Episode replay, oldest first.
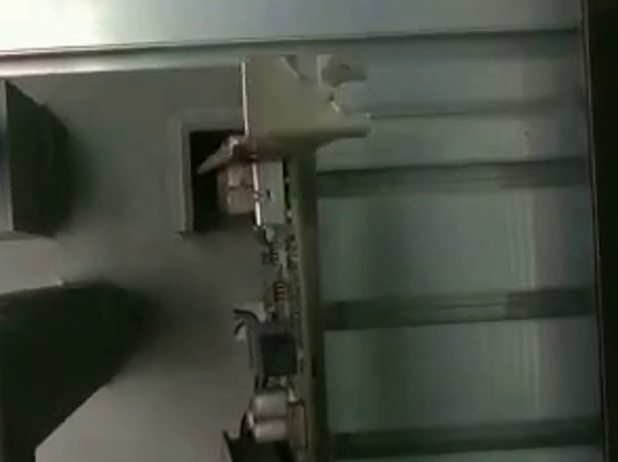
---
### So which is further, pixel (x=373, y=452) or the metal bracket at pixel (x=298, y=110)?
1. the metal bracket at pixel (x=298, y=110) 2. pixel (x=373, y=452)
2

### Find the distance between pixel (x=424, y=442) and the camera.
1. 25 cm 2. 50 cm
1

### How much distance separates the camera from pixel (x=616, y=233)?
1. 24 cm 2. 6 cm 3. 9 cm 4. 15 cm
1

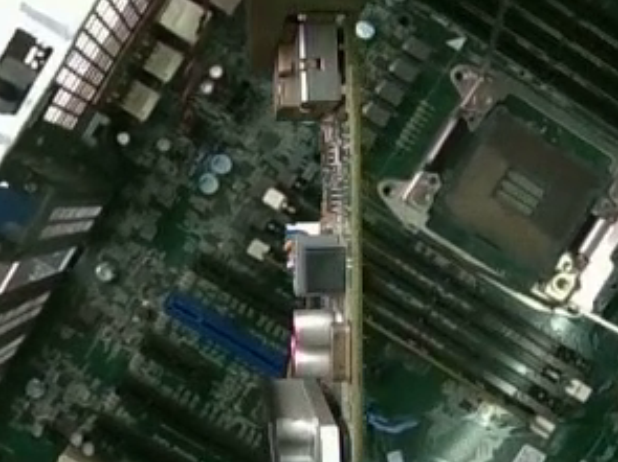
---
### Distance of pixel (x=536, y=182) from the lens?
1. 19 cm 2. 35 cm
2

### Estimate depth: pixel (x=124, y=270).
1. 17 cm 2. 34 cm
2

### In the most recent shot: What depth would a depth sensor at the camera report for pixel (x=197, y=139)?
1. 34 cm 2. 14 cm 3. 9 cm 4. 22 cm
1

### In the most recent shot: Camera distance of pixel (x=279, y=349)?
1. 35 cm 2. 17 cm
1

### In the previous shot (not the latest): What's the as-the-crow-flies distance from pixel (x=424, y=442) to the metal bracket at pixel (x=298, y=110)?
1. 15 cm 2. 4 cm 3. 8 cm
1

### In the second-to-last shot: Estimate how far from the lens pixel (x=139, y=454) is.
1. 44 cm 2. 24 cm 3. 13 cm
2

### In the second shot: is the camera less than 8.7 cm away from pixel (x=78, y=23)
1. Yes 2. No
2

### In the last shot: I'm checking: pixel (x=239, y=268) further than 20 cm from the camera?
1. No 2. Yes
2

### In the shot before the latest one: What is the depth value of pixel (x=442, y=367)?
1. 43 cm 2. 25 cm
2

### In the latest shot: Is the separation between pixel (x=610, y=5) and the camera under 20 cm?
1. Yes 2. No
2

